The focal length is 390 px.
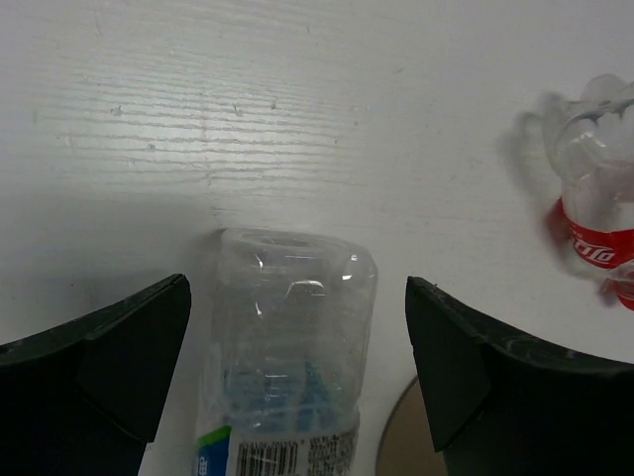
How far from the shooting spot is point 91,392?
84mm

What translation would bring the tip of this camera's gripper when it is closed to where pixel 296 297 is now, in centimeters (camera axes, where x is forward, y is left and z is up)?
(-1.0, -0.1, -0.3)

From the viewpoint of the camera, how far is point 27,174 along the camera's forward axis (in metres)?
0.15

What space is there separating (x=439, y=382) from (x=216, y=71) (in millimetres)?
152

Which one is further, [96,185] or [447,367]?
[96,185]

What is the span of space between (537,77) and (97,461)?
0.904 ft

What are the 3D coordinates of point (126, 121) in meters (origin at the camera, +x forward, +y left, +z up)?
(0.163, 0.077, 0.051)

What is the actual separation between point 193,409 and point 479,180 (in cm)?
19.9

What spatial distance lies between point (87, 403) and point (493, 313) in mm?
231

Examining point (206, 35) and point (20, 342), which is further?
point (206, 35)

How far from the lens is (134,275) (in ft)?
0.57

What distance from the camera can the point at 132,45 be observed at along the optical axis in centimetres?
16.0

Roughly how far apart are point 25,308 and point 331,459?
0.14 metres

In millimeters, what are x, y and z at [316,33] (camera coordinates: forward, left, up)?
(184, -3, 99)

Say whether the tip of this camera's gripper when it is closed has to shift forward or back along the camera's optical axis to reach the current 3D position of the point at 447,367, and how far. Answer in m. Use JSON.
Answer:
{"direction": "back", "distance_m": 0.047}

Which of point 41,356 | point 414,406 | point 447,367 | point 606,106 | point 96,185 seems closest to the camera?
point 41,356

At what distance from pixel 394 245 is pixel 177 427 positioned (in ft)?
0.47

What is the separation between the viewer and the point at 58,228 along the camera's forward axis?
16.1 centimetres

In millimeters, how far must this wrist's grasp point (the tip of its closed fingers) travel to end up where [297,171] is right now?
65

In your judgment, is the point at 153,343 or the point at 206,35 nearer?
the point at 153,343

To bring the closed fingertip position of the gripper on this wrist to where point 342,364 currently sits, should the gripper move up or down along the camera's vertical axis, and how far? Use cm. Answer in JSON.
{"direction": "down", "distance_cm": 2.9}

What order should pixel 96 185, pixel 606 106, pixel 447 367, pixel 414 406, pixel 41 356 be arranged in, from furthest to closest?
pixel 414 406
pixel 606 106
pixel 96 185
pixel 447 367
pixel 41 356

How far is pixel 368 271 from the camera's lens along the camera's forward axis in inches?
8.29

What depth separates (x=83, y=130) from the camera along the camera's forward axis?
0.16 metres

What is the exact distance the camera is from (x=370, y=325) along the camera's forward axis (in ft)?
0.71

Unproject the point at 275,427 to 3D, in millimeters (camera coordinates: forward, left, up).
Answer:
(137, 12, -66)

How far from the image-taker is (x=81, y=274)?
6.53 inches
